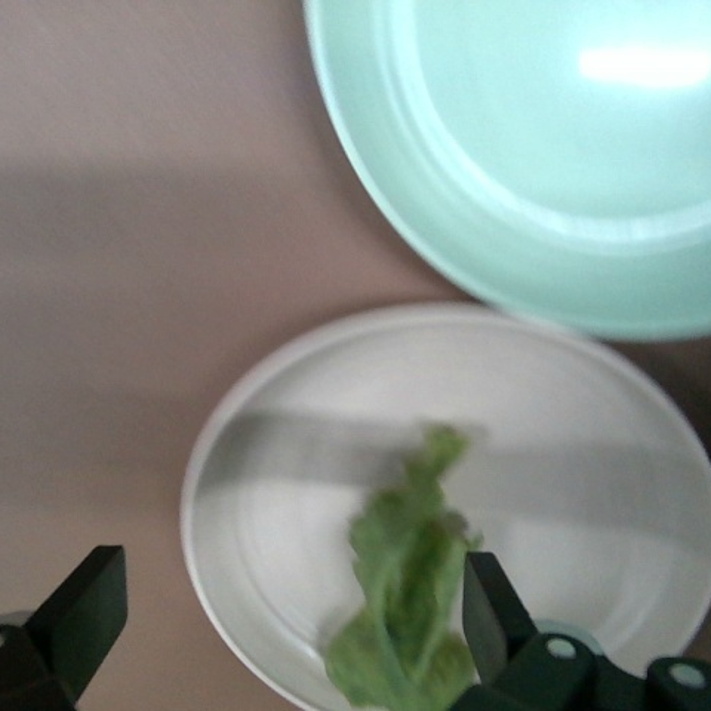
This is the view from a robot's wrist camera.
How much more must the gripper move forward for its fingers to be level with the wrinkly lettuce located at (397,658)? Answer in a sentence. Along the tool axis, the wrinkly lettuce located at (397,658) sits beyond the tool tip by 4.1 cm.
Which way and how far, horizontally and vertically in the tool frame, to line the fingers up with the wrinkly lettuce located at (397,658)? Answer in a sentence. Move the gripper 3.4 cm to the right and 5.0 cm down.
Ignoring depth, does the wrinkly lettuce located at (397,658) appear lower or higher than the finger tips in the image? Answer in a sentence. The wrinkly lettuce located at (397,658) is lower in the image.
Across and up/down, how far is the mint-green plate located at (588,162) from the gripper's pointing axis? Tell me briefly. It's 9.1 cm to the right and 12.3 cm up.
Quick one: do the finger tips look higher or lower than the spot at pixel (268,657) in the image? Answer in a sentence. The finger tips are higher in the image.
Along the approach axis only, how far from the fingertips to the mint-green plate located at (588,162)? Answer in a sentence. Depth-wise, along the approach, the mint-green plate located at (588,162) lies in front of the fingers by 2.6 cm.
